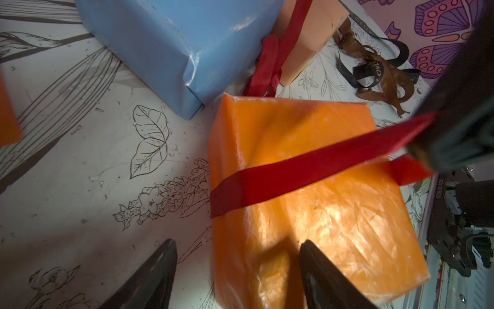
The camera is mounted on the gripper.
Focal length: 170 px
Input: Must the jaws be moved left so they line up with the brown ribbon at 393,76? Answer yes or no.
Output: no
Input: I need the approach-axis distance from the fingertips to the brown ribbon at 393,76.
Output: around 30.0 centimeters
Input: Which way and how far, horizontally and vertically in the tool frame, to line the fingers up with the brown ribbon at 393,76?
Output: 30.3 centimeters to the right; 5.8 centimeters up
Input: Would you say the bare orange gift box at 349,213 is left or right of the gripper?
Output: right
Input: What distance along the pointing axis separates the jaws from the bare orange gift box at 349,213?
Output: around 2.1 centimeters
